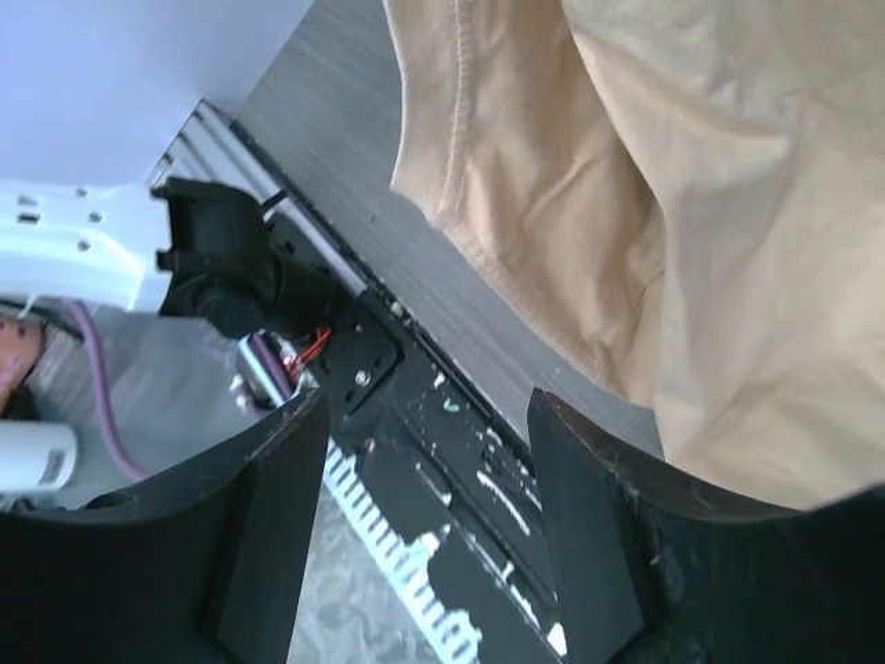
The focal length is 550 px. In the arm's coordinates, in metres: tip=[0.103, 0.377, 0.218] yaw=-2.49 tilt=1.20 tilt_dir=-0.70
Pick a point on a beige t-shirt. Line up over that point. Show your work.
Beige t-shirt: at (548, 165)
Spot straight below the gripper: (602, 447)
Offset right in the picture ≈ 0.014 m, ignoring height (the point only appears left of the landing spot because of the viewpoint)
Offset up in the picture ≈ 0.116 m
Picture right, in the arm's axes = (cos(yaw), sin(yaw)) = (cos(-2.49), sin(-2.49)) = (-0.795, -0.606)
Picture up, in the arm's axes = (-sin(yaw), cos(yaw)) = (0.606, -0.795)
Move = offset right × picture right + offset up × picture up = 0.014 × (-0.795, -0.606) + 0.116 × (0.606, -0.795) = (0.059, -0.101) m
New position = tip + move = (0.103, 0.377) + (0.059, -0.101) = (0.162, 0.276) m
Distance to move = √(0.059² + (-0.101)²) = 0.117 m
Already lined up (within 0.02 m)? 0.117 ≥ 0.02, so no
